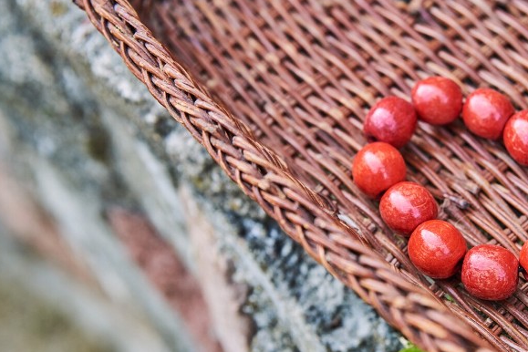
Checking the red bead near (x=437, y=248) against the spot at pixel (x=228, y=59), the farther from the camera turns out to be the spot at pixel (x=228, y=59).
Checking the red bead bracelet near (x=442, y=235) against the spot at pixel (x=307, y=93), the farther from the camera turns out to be the spot at pixel (x=307, y=93).
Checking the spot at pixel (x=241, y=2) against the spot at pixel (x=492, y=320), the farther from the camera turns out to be the spot at pixel (x=241, y=2).
